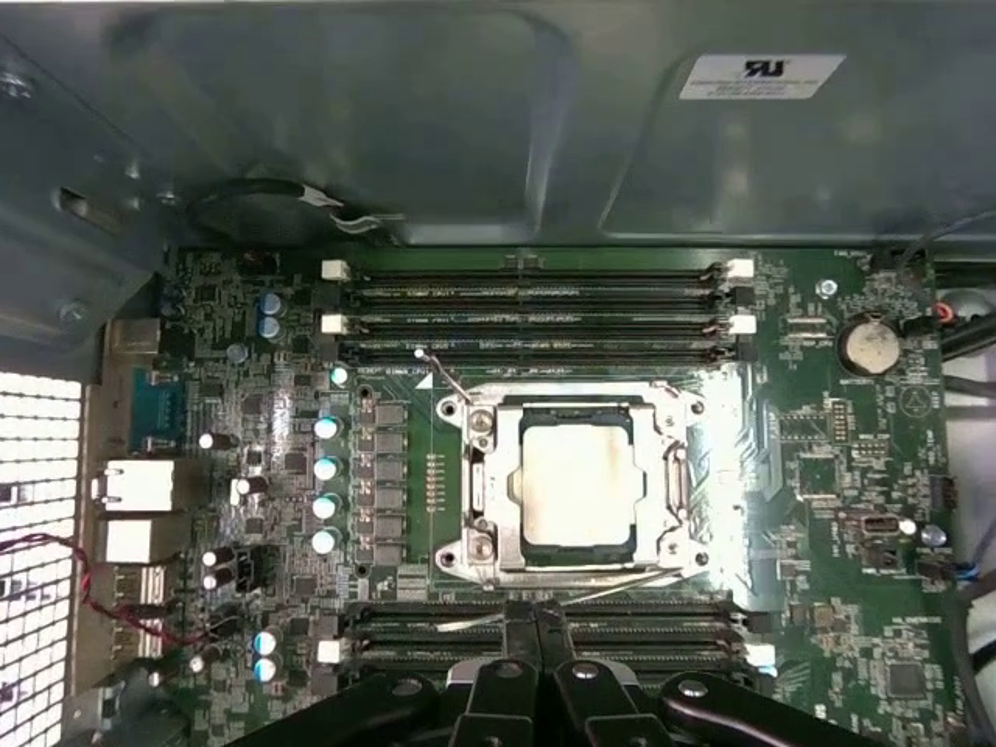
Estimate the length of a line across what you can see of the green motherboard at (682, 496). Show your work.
True size ≈ 27.8 cm
Endpoints: (212, 495), (954, 497)
Size in pixels = √((954 − 212)² + (497 − 495)²) = 742 px
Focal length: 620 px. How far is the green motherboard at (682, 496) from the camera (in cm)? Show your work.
Depth = focal length × true size ÷ size in pixels = 620 × 27.8 ÷ 742 = 23.2 cm
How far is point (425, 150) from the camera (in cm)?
17.0
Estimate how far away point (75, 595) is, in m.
0.194
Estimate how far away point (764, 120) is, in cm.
14.9
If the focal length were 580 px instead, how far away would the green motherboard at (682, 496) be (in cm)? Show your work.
Depth = focal length × true size ÷ size in pixels = 580 × 27.8 ÷ 742 = 21.7 cm
